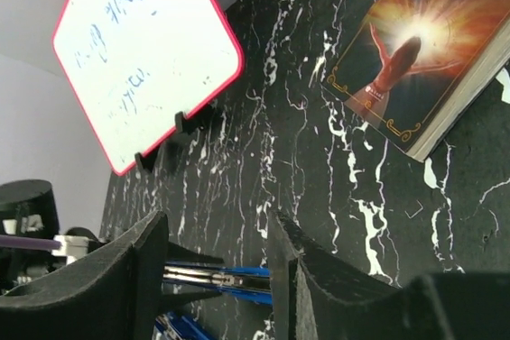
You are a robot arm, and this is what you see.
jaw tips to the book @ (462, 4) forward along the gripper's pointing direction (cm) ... 19.4
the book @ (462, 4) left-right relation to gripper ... right
